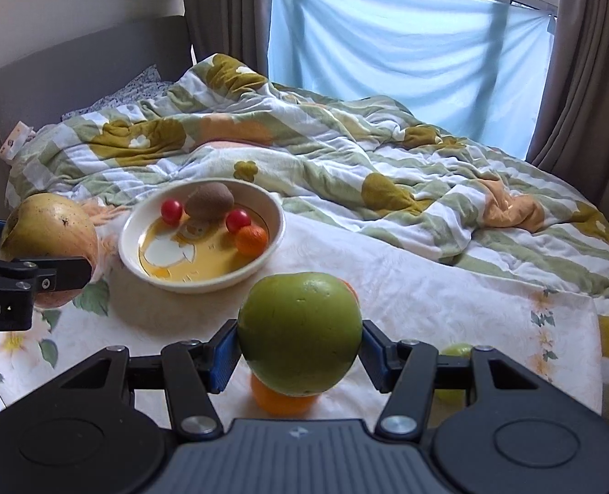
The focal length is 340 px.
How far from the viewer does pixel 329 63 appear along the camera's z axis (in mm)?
1413

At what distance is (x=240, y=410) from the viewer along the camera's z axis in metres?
0.245

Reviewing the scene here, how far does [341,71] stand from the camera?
1411 millimetres

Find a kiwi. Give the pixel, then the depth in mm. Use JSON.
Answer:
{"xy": [211, 200], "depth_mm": 390}

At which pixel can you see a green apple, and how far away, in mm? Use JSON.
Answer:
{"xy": [300, 333], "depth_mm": 111}

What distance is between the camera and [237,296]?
33.3 centimetres

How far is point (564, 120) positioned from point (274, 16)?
132.4 centimetres

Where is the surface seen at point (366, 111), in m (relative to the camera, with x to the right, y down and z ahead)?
(0.226, -0.490, 1.147)

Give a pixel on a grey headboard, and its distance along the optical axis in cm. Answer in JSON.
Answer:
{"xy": [79, 70], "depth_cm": 97.0}

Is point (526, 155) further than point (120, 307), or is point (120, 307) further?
point (526, 155)

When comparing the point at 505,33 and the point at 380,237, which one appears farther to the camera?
the point at 505,33

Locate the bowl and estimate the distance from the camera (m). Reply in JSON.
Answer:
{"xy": [275, 234], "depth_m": 0.365}

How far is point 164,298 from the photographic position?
1.066 feet

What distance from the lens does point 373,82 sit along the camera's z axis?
4.509 ft

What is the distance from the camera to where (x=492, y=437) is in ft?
0.158

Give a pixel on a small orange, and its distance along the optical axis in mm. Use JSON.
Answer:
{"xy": [252, 239], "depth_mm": 350}

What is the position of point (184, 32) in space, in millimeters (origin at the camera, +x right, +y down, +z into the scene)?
(-590, -1075, 1372)

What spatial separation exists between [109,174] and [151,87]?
611mm

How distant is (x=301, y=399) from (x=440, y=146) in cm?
98.5

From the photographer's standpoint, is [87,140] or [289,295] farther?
[87,140]

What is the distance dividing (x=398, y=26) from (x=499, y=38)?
0.432m

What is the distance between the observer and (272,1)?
1206mm
